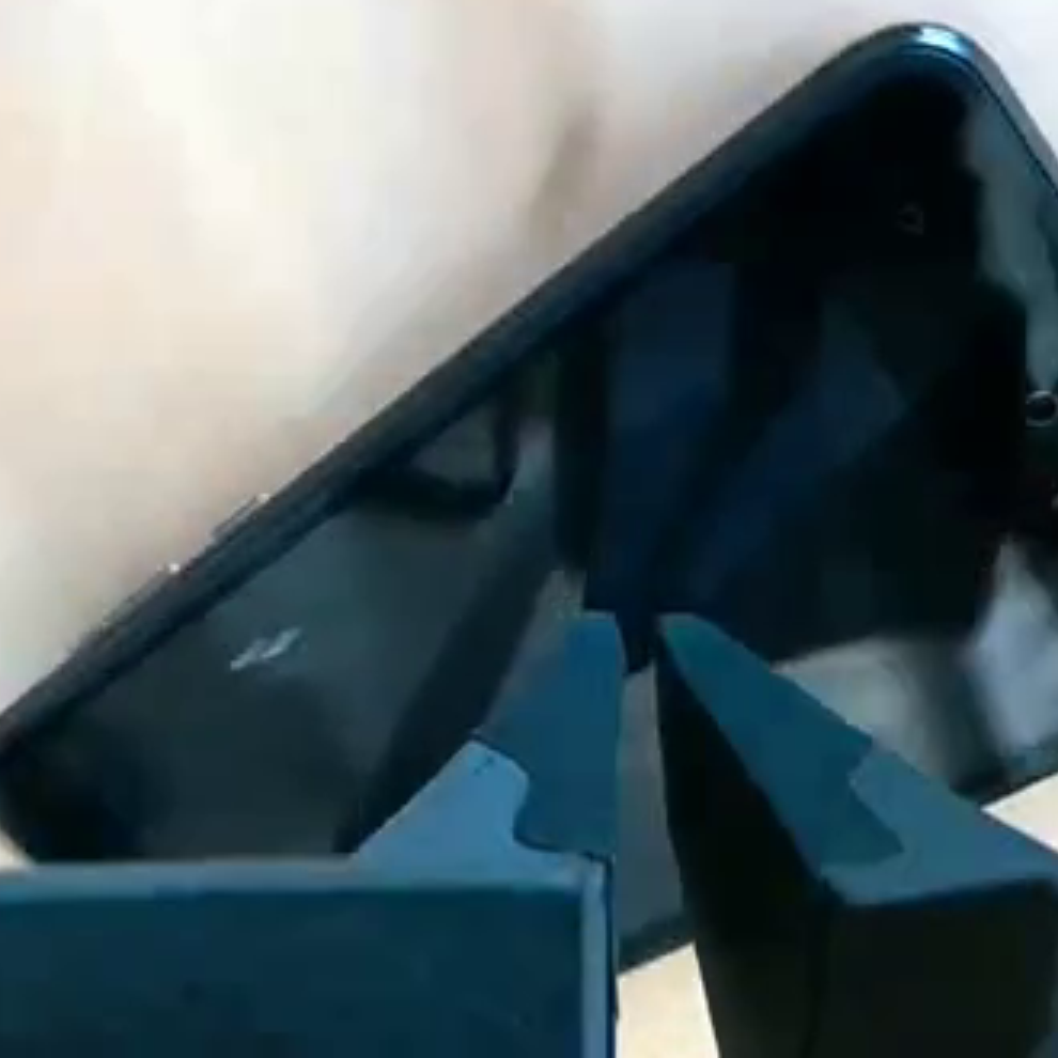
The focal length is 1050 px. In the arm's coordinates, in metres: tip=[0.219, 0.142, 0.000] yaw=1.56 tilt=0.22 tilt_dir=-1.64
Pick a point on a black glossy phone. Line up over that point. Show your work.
Black glossy phone: at (658, 482)
Spot straight below the gripper: (687, 604)
Offset right in the picture: about -0.001 m
Offset up in the picture: about 0.019 m
Picture right, in the arm's axes = (cos(yaw), sin(yaw)) = (cos(1.56), sin(1.56)) = (0.011, 1.000)
Picture up, in the arm's axes = (-sin(yaw), cos(yaw)) = (-1.000, 0.011)
Move = offset right * picture right + offset up * picture up = -0.001 * (0.011, 1.000) + 0.019 * (-1.000, 0.011) = (-0.019, -0.001) m
Goal = tip + move = (0.219, 0.142) + (-0.019, -0.001) = (0.200, 0.141) m
Distance to move = sqrt((-0.019)^2 + (-0.001)^2) = 0.019 m
Lined up before the move (within 0.02 m)? 0.019 < 0.02, so yes
